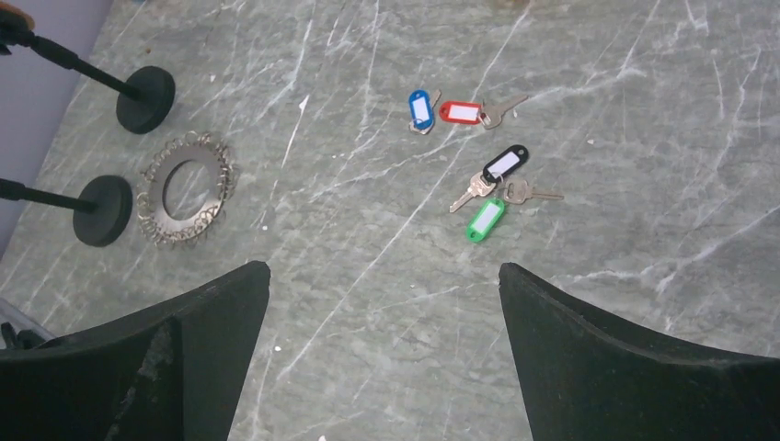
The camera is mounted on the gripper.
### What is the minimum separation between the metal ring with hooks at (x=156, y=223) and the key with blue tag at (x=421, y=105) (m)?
~0.25 meters.

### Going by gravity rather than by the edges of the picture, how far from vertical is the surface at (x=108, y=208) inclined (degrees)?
~85°.

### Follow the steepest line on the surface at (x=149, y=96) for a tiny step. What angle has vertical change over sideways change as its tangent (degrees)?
~5°.

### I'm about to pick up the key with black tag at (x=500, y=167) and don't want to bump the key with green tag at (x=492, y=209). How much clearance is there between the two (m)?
~0.02 meters.

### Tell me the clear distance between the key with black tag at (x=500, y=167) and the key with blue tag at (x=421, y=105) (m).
~0.08 meters.

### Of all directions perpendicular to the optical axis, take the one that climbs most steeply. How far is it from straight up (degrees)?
~65°.

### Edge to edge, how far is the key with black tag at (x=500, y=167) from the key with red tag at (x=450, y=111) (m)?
~0.05 meters.

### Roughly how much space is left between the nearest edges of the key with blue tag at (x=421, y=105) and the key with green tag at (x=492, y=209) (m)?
~0.11 meters.

